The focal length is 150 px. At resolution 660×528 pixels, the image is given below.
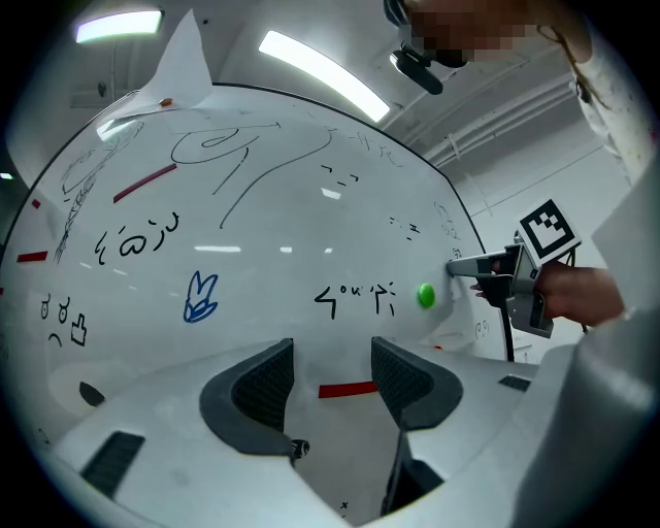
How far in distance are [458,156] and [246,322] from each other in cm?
238.7

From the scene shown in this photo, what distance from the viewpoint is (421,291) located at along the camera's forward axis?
174 mm

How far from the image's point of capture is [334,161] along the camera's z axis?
21.4 cm

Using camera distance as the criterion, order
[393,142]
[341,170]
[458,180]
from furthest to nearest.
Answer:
[458,180] → [393,142] → [341,170]

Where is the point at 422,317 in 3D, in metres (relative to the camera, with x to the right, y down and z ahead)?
(0.109, 0.066, 0.168)

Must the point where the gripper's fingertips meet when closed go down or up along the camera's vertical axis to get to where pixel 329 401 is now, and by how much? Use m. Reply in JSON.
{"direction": "down", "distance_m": 0.054}

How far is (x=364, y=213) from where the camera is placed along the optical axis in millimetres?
192

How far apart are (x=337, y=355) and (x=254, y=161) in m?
0.222

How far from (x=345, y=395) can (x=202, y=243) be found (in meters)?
0.168

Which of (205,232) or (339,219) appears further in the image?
(339,219)

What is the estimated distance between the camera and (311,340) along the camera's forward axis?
0.112m

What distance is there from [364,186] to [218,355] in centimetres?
25.7

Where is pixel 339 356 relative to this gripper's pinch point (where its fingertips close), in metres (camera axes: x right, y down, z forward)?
(-0.002, 0.022, 0.005)

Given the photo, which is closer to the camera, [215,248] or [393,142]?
[215,248]

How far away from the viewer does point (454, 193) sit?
0.483 m

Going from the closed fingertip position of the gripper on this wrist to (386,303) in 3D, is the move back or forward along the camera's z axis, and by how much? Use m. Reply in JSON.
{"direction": "forward", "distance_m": 0.043}

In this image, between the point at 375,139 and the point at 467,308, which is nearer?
the point at 467,308

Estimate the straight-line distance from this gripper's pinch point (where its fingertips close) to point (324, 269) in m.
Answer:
0.058

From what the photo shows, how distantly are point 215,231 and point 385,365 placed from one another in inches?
6.19

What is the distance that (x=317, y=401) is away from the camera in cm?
9.4

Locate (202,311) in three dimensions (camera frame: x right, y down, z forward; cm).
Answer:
(-9.0, 3.4, 8.8)

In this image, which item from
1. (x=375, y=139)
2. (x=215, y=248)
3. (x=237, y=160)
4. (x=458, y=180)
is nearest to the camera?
(x=215, y=248)

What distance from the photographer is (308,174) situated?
0.588ft

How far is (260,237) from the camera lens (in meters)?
0.126

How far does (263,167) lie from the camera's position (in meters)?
0.156

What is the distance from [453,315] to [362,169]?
0.276m

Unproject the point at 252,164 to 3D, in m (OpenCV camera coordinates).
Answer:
(-0.092, -0.114, 0.151)
